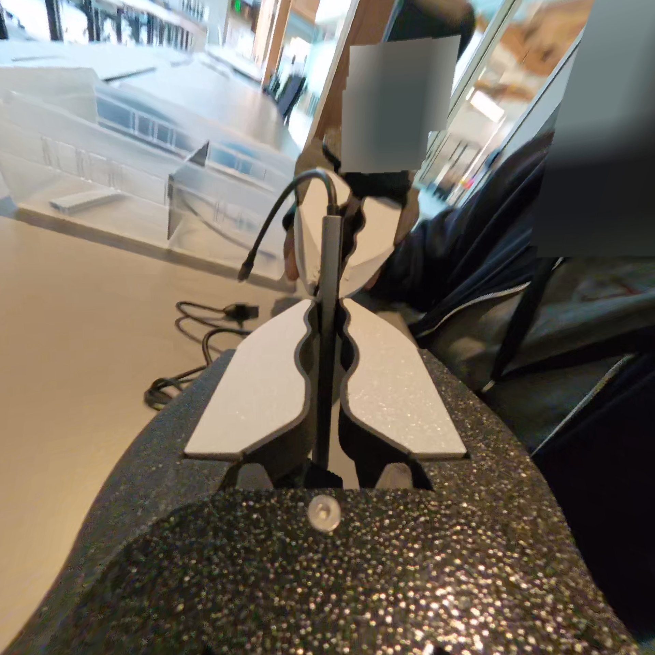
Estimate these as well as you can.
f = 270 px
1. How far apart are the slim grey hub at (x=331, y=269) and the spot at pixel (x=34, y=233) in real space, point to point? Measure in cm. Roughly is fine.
31 centimeters
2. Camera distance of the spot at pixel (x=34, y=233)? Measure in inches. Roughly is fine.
10 inches
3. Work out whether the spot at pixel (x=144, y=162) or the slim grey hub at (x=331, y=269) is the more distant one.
the spot at pixel (x=144, y=162)
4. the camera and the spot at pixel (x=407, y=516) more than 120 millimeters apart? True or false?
false
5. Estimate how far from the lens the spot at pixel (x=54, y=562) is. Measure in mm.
124 millimeters
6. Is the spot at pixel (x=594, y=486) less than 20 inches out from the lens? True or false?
true
